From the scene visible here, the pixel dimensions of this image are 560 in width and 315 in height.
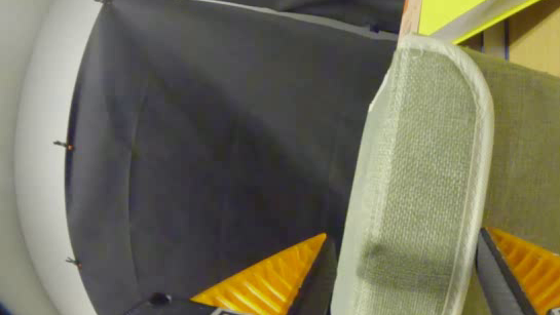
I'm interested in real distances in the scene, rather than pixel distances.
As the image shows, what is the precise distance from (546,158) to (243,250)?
3.504ft

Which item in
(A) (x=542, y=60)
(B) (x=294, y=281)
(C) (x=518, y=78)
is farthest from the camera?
(A) (x=542, y=60)

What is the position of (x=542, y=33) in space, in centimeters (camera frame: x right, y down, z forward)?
(28.7, -15.6, 25.9)

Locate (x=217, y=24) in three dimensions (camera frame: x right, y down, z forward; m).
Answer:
(-0.241, -0.483, 1.020)

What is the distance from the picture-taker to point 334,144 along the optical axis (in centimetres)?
98.2

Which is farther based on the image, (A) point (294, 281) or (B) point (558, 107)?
(B) point (558, 107)

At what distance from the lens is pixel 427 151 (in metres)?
0.117

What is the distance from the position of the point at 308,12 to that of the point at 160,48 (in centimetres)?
55.1

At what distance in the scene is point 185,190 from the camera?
1102 millimetres

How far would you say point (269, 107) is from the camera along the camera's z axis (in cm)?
101.2

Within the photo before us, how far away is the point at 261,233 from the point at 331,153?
388mm

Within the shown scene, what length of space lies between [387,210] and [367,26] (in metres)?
0.965

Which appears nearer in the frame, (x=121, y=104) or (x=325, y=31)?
(x=325, y=31)

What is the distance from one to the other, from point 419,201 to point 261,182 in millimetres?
942

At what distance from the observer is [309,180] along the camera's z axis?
101.6 cm

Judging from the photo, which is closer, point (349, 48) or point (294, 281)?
point (294, 281)

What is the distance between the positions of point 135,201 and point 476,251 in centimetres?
120.3

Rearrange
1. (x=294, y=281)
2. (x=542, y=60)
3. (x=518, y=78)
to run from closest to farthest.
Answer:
(x=294, y=281), (x=518, y=78), (x=542, y=60)

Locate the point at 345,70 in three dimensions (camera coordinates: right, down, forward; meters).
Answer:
(0.191, -0.297, 0.941)

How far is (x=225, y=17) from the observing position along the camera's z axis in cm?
101.1

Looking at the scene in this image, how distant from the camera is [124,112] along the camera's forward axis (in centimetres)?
111.8

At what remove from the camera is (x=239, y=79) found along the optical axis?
40.26 inches

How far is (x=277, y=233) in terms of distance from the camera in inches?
41.96
